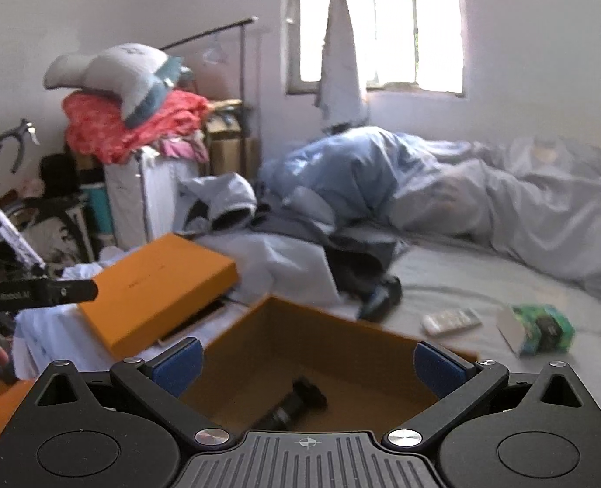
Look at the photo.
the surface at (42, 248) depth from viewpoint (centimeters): 112.7
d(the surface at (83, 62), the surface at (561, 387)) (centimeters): 166.1
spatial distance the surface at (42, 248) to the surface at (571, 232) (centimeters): 189.7
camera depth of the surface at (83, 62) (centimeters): 105.0
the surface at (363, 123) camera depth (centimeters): 134.5
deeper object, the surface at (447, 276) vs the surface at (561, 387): surface at (447, 276)
